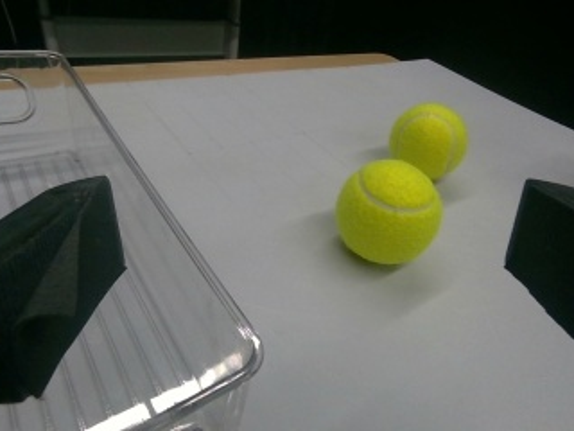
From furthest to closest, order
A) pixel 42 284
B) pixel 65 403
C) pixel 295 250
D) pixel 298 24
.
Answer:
pixel 298 24 → pixel 295 250 → pixel 65 403 → pixel 42 284

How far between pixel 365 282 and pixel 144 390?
0.138 meters

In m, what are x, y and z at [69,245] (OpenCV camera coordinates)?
(-0.038, 0.005, 0.069)

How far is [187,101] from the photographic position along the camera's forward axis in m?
0.400

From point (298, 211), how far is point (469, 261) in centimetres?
12.9

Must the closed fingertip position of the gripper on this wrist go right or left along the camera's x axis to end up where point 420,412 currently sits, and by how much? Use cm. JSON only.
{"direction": "right", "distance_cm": 5.7}

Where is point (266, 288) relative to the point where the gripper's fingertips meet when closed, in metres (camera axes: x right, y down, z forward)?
(-0.019, 0.047, 0.121)

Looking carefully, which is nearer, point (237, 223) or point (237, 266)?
point (237, 266)

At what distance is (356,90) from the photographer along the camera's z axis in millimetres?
509

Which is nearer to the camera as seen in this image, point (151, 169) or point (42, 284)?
point (42, 284)

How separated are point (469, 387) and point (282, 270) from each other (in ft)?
0.393

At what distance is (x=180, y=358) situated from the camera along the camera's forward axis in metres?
0.186

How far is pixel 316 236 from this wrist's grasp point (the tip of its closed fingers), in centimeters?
16.6

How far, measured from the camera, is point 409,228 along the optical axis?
8.84 inches

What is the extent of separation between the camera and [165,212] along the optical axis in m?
0.155

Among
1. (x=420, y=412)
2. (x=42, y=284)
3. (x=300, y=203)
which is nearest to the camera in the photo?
(x=42, y=284)

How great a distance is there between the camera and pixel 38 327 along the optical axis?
6.2cm

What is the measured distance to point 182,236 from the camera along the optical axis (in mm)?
147

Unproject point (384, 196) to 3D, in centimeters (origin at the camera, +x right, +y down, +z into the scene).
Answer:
(5.7, -1.1, 22.4)

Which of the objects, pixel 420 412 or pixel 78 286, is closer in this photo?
pixel 78 286

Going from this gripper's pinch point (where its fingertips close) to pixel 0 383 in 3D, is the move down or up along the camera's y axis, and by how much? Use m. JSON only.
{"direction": "down", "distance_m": 0.029}

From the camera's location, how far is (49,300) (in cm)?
6.4

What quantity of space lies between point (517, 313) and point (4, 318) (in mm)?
273

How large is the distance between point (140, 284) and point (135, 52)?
5.233 ft

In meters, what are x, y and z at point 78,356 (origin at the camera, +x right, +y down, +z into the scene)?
(-0.095, 0.064, 0.178)

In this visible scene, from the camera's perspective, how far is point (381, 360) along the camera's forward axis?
203mm

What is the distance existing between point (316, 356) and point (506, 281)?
159mm
